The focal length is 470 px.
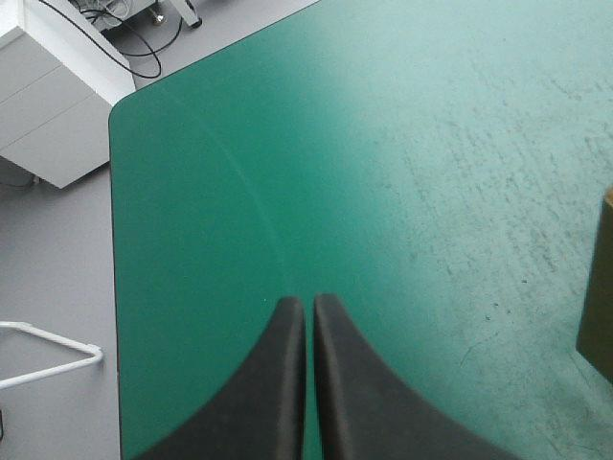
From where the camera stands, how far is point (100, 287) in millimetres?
1701

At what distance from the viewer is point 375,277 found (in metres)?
0.428

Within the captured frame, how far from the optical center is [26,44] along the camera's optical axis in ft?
4.807

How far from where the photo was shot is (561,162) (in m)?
0.413

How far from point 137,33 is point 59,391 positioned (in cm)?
154.1

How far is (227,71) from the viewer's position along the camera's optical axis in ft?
2.008

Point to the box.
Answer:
[599, 278]

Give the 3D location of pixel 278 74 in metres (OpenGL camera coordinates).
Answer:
(-0.030, 0.161, -0.578)

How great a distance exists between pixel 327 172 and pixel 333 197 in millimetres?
32

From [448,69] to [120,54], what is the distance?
1956 millimetres

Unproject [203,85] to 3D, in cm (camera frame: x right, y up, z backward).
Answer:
(-12.8, 15.7, -61.6)

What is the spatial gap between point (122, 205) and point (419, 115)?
0.361m

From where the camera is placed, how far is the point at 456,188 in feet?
1.434

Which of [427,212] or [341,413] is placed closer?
[341,413]

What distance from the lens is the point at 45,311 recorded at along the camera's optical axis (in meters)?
1.746

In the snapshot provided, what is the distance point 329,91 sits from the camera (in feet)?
1.765

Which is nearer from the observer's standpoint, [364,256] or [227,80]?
[364,256]
